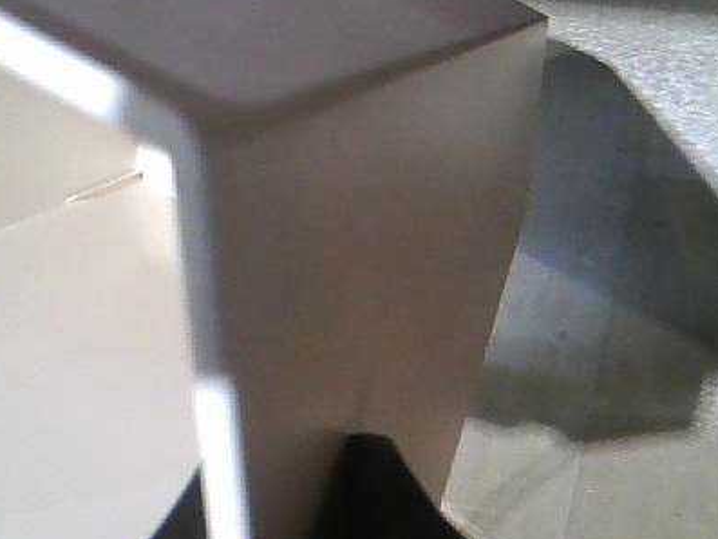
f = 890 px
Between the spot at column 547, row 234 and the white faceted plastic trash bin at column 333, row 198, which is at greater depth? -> the spot at column 547, row 234
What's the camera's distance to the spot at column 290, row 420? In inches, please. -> ~3.9 in
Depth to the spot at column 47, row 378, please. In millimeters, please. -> ~346 mm
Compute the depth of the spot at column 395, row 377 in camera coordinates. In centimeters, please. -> ~15.6 cm
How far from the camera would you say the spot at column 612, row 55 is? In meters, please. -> ~0.737 m
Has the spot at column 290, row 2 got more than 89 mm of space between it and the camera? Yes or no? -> yes
